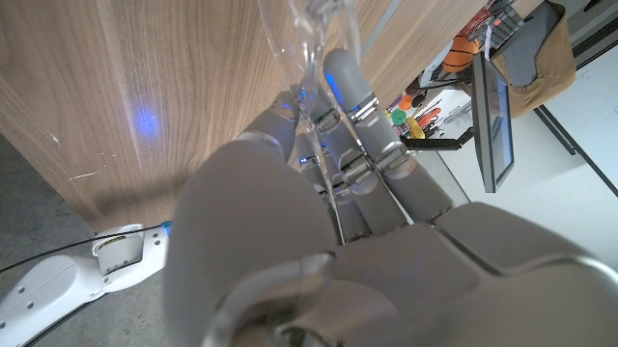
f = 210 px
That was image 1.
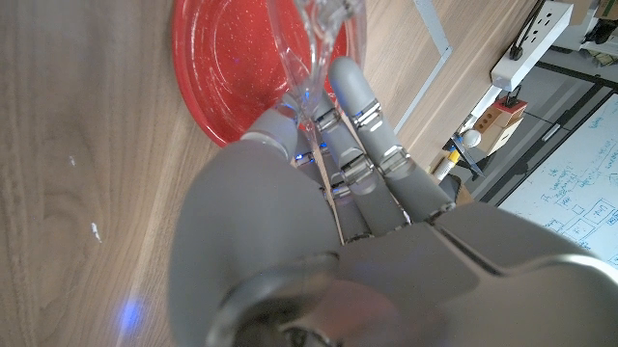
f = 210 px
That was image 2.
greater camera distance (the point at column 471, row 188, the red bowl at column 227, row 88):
the point at column 471, row 188
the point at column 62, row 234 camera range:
0.21 m
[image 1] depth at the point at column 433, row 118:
1.66 m
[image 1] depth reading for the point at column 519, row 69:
1.23 m
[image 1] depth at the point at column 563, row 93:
1.35 m
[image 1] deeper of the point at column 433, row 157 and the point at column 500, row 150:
the point at column 433, row 157
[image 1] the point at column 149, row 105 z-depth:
0.28 m
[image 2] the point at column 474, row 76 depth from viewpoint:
0.46 m
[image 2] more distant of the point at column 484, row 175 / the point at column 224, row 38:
the point at column 484, row 175
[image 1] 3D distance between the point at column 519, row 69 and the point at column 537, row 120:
0.65 m
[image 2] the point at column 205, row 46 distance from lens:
0.17 m
